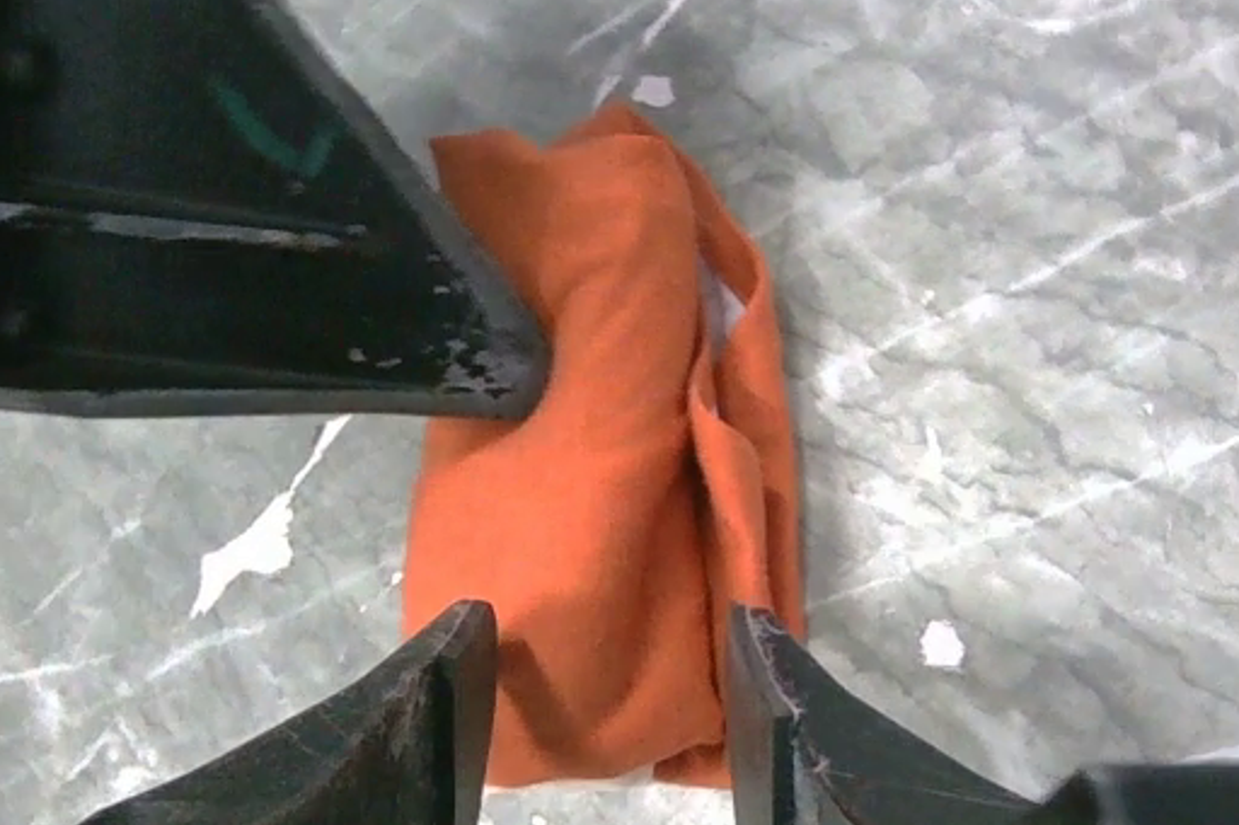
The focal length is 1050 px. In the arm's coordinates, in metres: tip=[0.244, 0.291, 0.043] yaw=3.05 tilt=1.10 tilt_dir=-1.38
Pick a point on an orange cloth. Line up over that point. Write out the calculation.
Orange cloth: pixel (608, 509)
Where the gripper would land: (641, 631)
Offset right in the picture ≈ -0.003 m
Offset up in the picture ≈ 0.018 m
Picture right, in the arm's axes = (cos(yaw), sin(yaw)) = (cos(3.05), sin(3.05)) = (-0.996, 0.091)
Picture up, in the arm's axes = (-sin(yaw), cos(yaw)) = (-0.091, -0.996)
Move = offset right * picture right + offset up * picture up = -0.003 * (-0.996, 0.091) + 0.018 * (-0.091, -0.996) = (0.001, -0.018) m
New position = tip + move = (0.244, 0.291) + (0.001, -0.018) = (0.245, 0.273) m
Distance to move = sqrt(0.001^2 + (-0.018)^2) = 0.018 m
Already lined up (within 0.02 m)? 0.018 < 0.02, so yes
